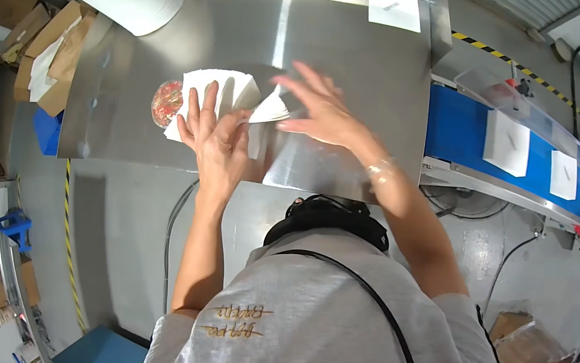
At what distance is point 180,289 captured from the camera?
33.4 centimetres

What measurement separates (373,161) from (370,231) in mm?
157

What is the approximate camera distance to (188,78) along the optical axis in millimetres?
358

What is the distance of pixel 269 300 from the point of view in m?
0.211

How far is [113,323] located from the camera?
1424 mm

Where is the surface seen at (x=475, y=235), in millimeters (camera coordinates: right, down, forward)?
(1109, 284, 1202)

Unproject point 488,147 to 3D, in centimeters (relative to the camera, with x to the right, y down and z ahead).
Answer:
(41.8, -9.0, 41.8)

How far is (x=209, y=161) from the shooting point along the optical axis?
310 mm

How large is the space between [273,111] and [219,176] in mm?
120

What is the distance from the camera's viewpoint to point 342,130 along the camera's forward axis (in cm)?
34.9

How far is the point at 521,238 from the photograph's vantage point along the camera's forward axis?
1154mm

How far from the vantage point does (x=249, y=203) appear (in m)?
1.379

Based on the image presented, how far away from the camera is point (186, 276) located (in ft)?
1.102

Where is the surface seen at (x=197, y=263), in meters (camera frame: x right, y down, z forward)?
(-0.134, 0.113, 0.332)

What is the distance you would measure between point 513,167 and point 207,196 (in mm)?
619
